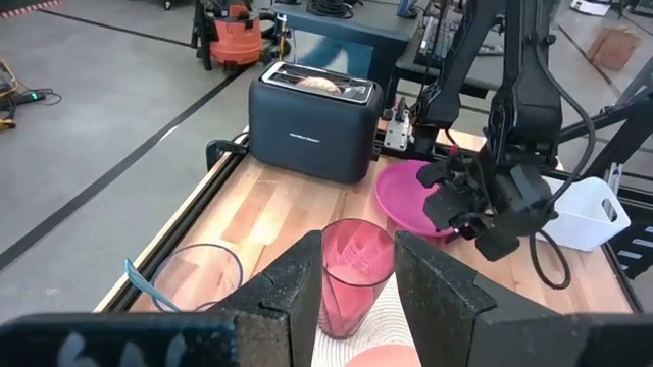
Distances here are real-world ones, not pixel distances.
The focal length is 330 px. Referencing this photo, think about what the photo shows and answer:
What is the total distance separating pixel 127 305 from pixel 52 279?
1215 millimetres

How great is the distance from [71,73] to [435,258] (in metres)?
3.24

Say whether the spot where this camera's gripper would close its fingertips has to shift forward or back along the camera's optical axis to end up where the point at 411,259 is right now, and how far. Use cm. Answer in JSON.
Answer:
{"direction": "back", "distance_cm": 2.2}

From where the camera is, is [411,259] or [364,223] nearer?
[411,259]

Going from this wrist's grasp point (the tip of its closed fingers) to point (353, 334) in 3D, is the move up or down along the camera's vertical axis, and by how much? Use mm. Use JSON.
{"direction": "down", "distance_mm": 179}

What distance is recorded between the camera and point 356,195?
65.1cm

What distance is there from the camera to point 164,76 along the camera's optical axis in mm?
2608

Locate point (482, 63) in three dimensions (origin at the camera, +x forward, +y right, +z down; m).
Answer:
(1.105, 0.513, -0.414)

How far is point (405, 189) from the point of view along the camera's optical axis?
66.4cm

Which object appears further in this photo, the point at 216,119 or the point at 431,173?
the point at 216,119

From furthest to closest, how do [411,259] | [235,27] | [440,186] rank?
[235,27] > [440,186] > [411,259]

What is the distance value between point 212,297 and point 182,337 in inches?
18.80

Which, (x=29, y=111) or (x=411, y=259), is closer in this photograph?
(x=411, y=259)

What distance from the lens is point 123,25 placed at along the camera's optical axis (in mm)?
3240

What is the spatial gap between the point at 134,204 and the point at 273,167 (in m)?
1.27

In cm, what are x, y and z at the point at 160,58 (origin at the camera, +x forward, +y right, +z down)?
(281.7, -145.0, -110.1)

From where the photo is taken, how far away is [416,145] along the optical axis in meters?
0.75

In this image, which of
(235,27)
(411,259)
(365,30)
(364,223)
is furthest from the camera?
(235,27)

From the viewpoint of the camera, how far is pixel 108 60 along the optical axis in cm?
269.8

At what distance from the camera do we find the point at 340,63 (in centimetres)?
109.9

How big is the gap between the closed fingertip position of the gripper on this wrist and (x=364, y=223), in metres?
0.28

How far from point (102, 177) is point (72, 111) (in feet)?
2.50

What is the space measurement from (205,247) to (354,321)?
0.27m

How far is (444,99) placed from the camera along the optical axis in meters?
0.64

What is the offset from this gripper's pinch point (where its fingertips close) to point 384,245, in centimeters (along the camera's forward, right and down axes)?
(26.6, 5.2, 4.7)

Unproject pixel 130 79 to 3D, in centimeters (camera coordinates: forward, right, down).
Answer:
(252.3, -153.6, -83.0)

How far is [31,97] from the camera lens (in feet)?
7.12
